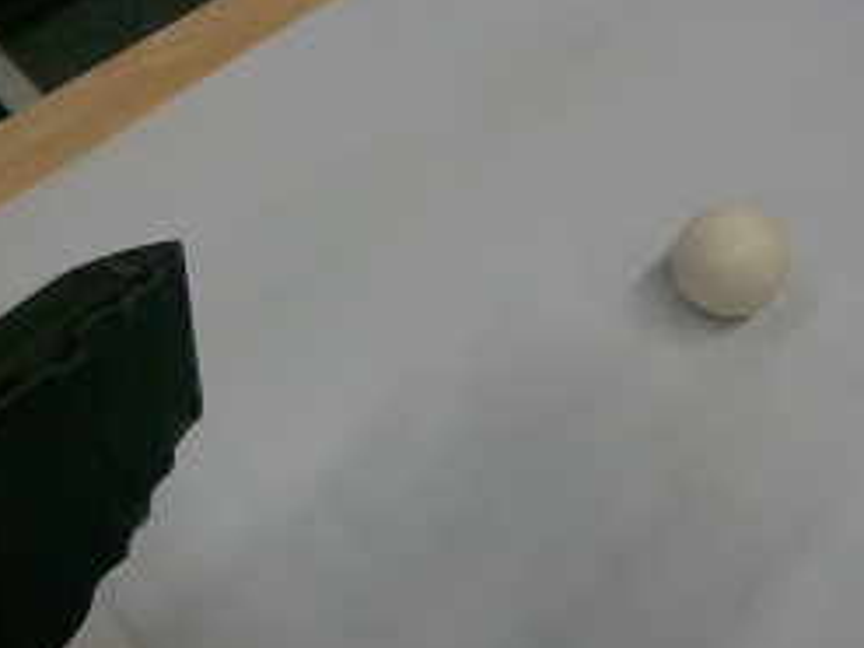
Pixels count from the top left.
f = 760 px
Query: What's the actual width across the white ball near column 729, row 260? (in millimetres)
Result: around 38 mm
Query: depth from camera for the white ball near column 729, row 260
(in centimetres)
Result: around 25.9 cm
